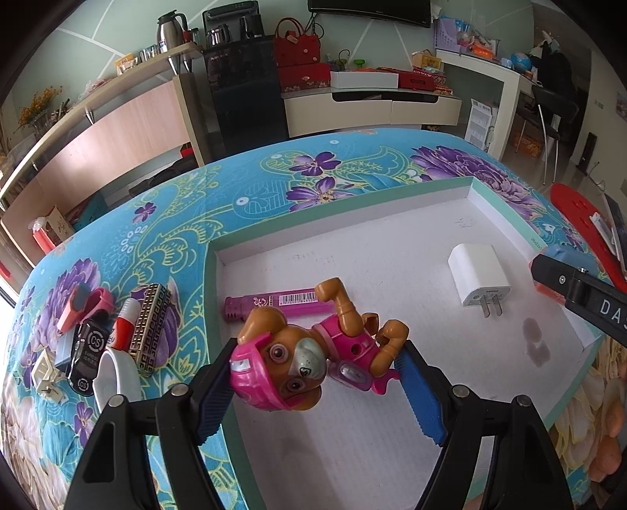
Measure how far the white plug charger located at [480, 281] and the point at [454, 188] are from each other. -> Roughly 14 centimetres
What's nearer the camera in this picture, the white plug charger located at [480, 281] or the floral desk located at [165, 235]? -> The white plug charger
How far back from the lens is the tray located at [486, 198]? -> Roughly 21 centimetres
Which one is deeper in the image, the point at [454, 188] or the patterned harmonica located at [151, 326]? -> The point at [454, 188]
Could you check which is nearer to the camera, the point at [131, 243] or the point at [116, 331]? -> The point at [116, 331]
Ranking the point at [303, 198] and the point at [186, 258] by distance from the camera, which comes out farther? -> The point at [303, 198]
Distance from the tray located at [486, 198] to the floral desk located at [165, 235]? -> Roughly 37 centimetres
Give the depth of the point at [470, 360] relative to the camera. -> Roughly 13 centimetres
